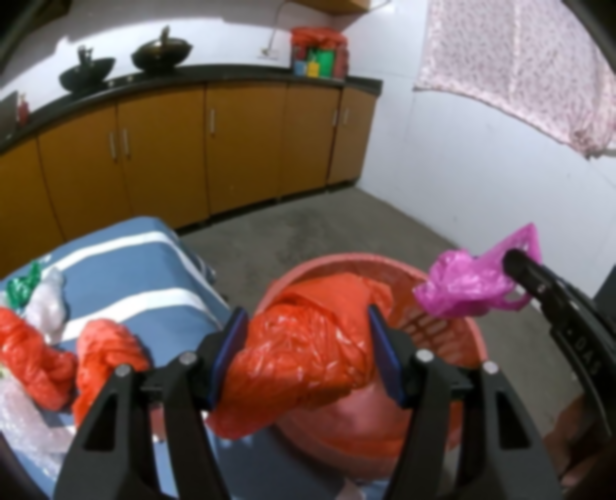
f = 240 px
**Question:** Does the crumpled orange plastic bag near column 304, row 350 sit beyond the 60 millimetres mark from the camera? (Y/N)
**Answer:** Y.

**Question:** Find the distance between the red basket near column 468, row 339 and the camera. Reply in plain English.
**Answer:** The depth at the red basket near column 468, row 339 is 231 millimetres.

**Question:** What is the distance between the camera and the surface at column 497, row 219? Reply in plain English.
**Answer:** From the lens, the surface at column 497, row 219 is about 1024 millimetres away.

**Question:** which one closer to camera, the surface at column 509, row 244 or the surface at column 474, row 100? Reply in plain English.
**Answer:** Between the surface at column 509, row 244 and the surface at column 474, row 100, the lens is nearest to the surface at column 509, row 244.

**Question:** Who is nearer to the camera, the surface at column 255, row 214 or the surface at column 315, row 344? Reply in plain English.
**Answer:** Out of the surface at column 255, row 214 and the surface at column 315, row 344, closest to the camera is the surface at column 315, row 344.

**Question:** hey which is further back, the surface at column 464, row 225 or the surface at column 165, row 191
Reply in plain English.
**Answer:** When the surface at column 464, row 225 and the surface at column 165, row 191 are compared by camera distance, the farther is the surface at column 464, row 225.

